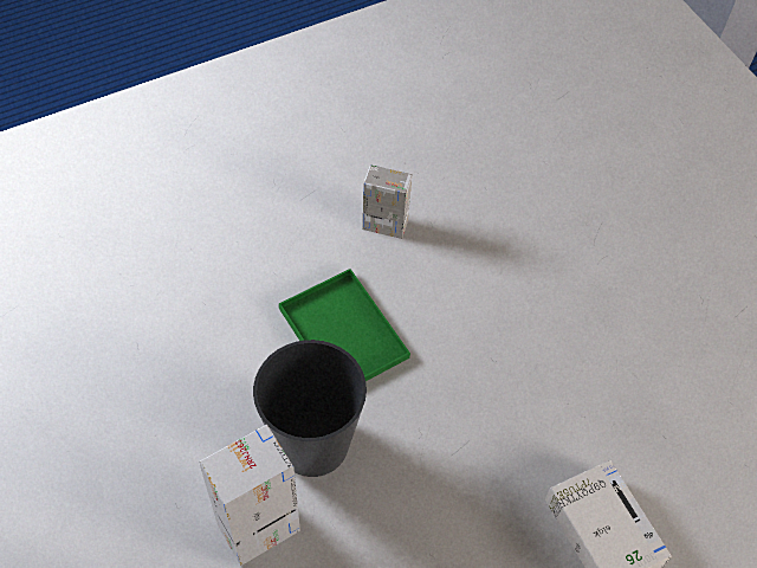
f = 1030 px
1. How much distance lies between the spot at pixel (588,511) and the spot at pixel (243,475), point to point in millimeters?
297 millimetres.
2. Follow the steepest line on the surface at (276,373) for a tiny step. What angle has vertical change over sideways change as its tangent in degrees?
82 deg.
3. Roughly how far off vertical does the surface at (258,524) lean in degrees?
0 deg.
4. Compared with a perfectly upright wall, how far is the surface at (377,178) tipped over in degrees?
90 deg.
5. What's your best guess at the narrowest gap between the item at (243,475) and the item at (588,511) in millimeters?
211 millimetres.
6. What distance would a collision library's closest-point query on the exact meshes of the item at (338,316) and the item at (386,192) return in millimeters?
54 millimetres.
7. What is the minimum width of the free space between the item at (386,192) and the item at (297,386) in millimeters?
192 millimetres.
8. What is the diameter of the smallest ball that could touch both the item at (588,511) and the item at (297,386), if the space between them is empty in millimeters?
170 millimetres.
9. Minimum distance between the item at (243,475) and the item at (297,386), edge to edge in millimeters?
10 millimetres.
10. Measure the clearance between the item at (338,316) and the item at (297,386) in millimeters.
16 millimetres.
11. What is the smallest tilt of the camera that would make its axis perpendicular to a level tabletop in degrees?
33 deg.
